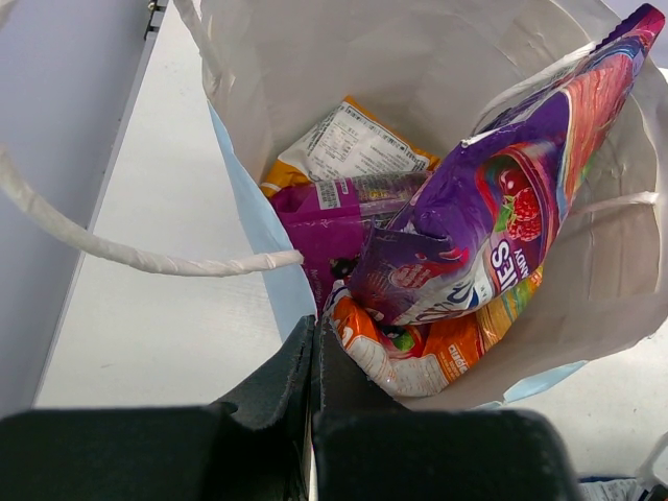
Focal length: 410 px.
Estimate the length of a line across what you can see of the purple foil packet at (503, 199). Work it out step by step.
True span ≈ 13.9 cm
Endpoints: (380, 320), (641, 66)
Apparent span = sqrt((641 - 380)^2 + (320 - 66)^2) = 364 px
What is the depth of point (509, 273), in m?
0.16
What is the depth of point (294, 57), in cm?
23.8
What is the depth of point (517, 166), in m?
0.14
